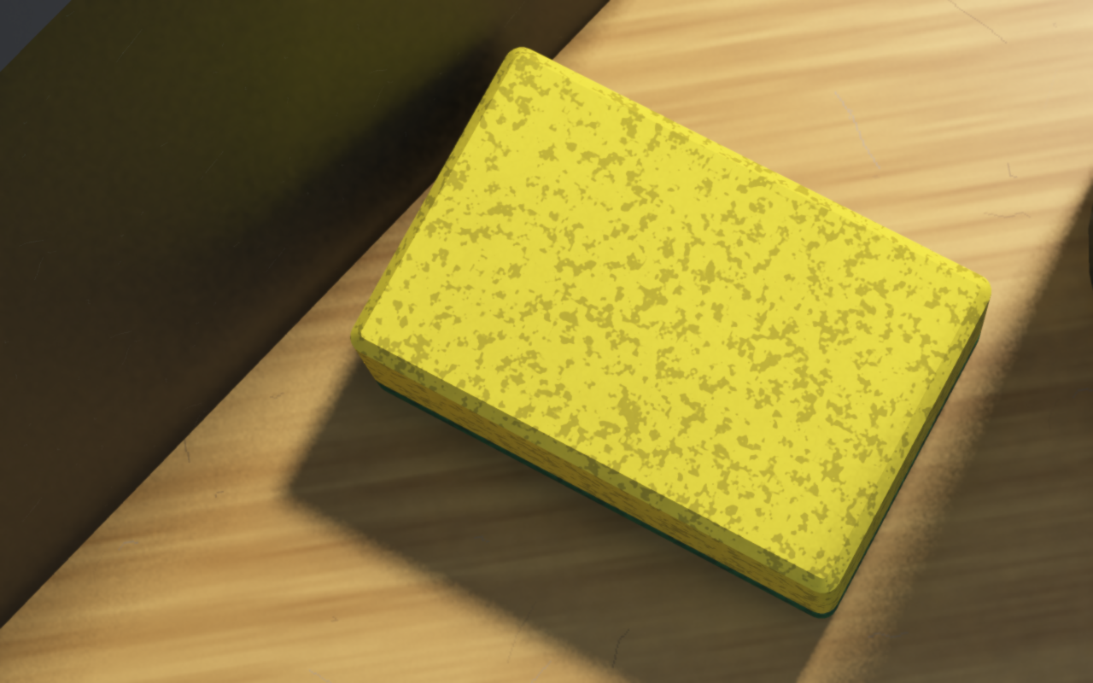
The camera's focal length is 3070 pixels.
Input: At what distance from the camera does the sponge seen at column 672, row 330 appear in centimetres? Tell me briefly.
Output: 48.5 cm, roughly.
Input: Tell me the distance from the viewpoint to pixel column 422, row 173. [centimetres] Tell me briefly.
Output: Looks like 52.1 cm.
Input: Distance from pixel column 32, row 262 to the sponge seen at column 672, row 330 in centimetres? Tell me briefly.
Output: The distance is about 11.6 cm.
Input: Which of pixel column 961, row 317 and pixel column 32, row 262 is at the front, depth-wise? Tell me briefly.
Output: Pretty sure it's pixel column 32, row 262.
